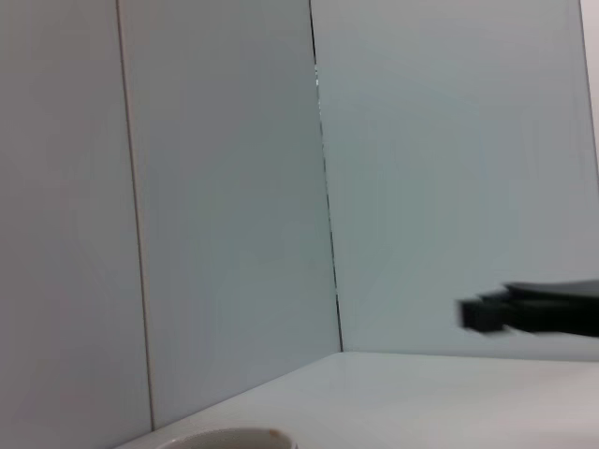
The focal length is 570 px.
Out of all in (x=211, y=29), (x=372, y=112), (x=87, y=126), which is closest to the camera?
(x=87, y=126)

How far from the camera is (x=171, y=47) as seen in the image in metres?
0.68

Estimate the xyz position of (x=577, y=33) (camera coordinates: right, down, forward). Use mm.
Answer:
(348, -237, 703)

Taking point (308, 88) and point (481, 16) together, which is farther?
point (308, 88)

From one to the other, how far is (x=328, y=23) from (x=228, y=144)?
313 mm

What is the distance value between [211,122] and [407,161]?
1.002ft

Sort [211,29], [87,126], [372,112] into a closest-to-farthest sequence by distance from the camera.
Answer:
[87,126]
[211,29]
[372,112]

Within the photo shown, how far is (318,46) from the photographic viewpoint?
938mm

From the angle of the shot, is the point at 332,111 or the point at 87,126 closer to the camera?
the point at 87,126

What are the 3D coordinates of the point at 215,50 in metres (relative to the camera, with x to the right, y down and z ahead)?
(-0.101, -0.231, 0.746)

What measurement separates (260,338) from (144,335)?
0.643 feet

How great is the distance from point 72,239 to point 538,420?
0.47 metres

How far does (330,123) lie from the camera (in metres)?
0.93

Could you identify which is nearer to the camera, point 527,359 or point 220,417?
point 220,417

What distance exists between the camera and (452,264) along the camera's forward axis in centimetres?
82.0

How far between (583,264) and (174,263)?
1.645 feet

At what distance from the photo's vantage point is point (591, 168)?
2.307ft

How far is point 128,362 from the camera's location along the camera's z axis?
598 millimetres

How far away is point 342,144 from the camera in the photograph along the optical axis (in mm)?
921

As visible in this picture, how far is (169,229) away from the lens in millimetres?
656

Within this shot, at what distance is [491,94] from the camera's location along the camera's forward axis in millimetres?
771

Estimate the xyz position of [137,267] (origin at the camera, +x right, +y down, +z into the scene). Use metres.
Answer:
(-0.168, 0.044, 0.615)

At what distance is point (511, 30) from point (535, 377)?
440mm
